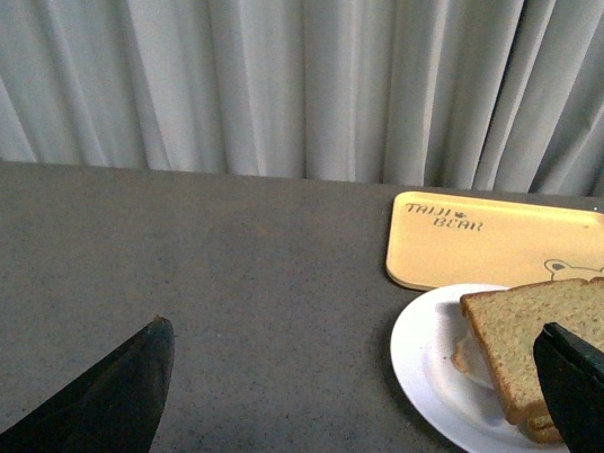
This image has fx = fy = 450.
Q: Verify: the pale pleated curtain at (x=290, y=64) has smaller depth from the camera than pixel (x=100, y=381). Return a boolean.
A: false
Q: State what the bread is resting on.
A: A white plate
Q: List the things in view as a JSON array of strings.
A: ["curtain", "table", "yellow-tan board", "white plate", "bread", "black gripper fingers"]
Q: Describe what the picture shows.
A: A dark grey table in front of a pale curtain holds a white plate with a bread sandwich and a yellow-tan board, with black gripper fingers at the lower corners.
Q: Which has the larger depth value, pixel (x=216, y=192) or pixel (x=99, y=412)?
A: pixel (x=216, y=192)
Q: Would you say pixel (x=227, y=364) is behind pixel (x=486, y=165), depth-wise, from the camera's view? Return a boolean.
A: false
